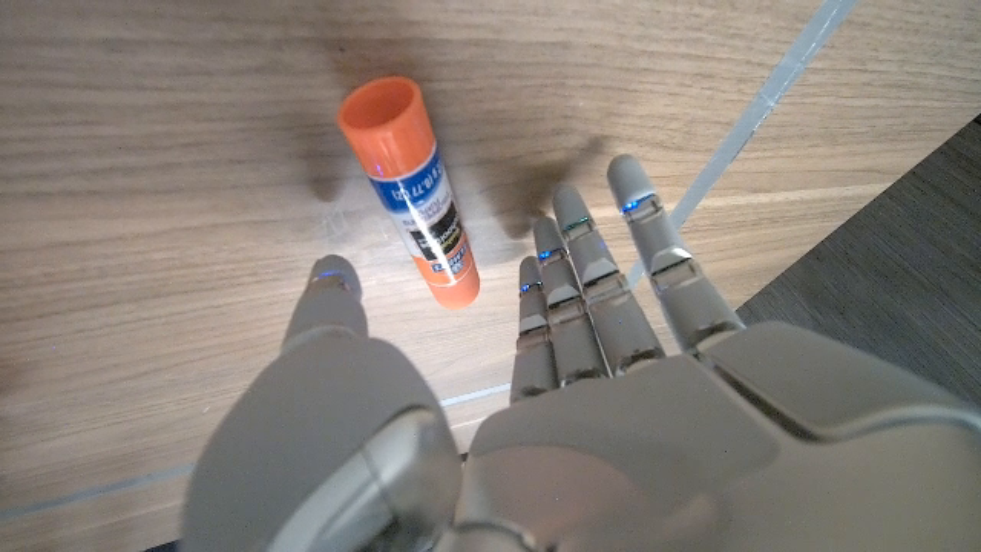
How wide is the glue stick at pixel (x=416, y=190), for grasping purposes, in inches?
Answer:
1.0
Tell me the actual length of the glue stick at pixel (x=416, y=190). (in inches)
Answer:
3.8
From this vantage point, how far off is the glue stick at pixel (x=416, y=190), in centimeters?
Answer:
11.9
